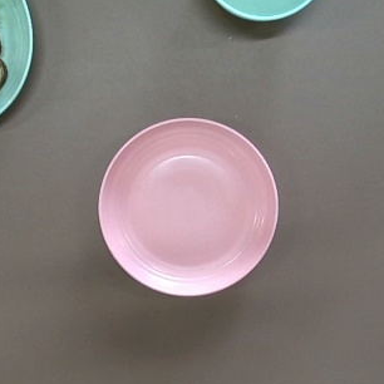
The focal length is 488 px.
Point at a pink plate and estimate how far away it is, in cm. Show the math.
Location: (188, 206)
Endpoints: (125, 270), (252, 143)
Size in pixels = √((252 - 125)² + (270 - 143)²) = 180 px
True size ≈ 19.7 cm
Distance from the camera = focal length × true size / size in pixels = 488 × 19.7 / 180 = 53.4 cm
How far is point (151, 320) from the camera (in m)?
0.59
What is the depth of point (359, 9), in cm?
51.2
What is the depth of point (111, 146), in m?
0.55
